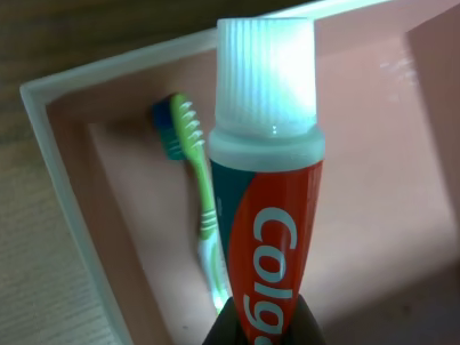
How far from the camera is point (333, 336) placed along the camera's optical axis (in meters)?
0.21

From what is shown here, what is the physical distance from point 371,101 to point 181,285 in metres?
0.15

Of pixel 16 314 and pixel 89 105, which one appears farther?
pixel 16 314

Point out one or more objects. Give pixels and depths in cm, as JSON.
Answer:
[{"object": "red Colgate toothpaste tube", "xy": [270, 246], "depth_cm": 6.5}, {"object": "toothbrush", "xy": [207, 223], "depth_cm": 19.4}]

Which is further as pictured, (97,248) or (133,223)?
(133,223)

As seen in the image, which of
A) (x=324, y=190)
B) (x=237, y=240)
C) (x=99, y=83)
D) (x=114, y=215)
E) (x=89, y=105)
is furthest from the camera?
(x=324, y=190)

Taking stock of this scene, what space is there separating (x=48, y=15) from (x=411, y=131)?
0.21 metres

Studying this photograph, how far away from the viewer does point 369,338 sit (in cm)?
21.8

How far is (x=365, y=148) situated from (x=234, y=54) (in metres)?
0.17

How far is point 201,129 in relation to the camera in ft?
0.63

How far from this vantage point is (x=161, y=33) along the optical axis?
7.63 inches

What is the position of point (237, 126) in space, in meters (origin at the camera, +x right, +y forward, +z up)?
(0.001, 0.062, 0.008)

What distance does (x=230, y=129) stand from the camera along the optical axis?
63 millimetres

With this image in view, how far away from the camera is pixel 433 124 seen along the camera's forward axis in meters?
0.22

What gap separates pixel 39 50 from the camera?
18.3 centimetres

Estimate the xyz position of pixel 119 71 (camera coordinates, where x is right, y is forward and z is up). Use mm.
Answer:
(-31, 108, 29)

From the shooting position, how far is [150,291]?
0.625 ft

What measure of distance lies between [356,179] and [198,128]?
0.10 m
